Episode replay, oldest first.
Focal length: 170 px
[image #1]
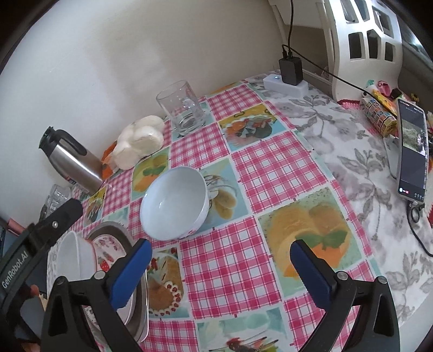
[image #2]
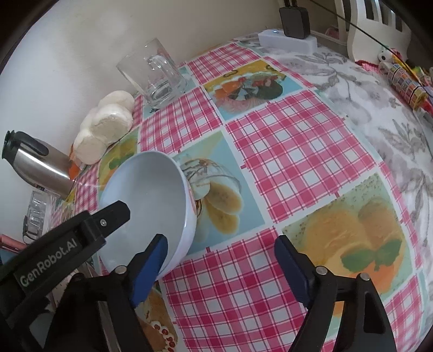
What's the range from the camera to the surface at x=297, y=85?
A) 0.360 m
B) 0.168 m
B) 0.168 m

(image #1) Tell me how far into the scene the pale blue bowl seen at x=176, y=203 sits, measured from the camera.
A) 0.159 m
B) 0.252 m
B) 0.252 m

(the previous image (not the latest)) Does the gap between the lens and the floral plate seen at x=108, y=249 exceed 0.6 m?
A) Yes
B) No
B) No

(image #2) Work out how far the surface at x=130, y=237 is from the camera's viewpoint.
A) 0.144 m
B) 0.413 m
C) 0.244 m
A) 0.144 m

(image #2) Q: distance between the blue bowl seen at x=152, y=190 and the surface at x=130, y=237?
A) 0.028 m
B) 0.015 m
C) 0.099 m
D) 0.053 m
D) 0.053 m

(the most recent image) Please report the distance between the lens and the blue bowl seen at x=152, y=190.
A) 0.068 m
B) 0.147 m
B) 0.147 m

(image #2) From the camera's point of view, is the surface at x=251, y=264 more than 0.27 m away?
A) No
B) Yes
A) No

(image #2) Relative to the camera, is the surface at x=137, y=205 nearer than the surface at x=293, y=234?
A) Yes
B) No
B) No

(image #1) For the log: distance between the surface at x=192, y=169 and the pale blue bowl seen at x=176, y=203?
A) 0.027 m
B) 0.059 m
B) 0.059 m

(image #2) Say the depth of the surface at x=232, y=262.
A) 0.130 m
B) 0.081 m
A) 0.130 m

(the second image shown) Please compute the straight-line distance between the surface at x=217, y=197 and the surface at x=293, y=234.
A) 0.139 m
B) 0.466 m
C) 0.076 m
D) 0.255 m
C) 0.076 m

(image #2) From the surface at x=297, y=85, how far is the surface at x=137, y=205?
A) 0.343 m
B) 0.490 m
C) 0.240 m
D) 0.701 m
C) 0.240 m

